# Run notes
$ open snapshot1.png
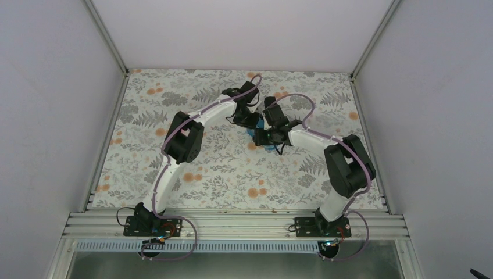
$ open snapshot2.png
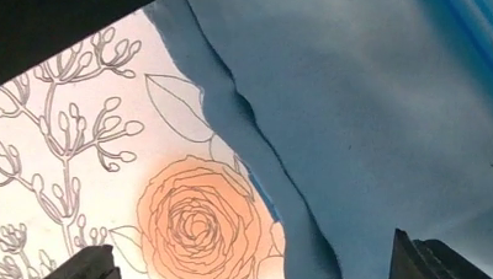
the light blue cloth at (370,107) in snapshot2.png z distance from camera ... 0.129 m
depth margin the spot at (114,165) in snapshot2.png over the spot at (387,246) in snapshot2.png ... 0.025 m
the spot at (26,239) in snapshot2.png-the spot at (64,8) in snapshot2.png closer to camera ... the spot at (64,8) in snapshot2.png
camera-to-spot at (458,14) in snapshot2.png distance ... 0.125 m
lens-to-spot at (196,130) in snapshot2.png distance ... 0.145 m
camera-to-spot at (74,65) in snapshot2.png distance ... 0.155 m
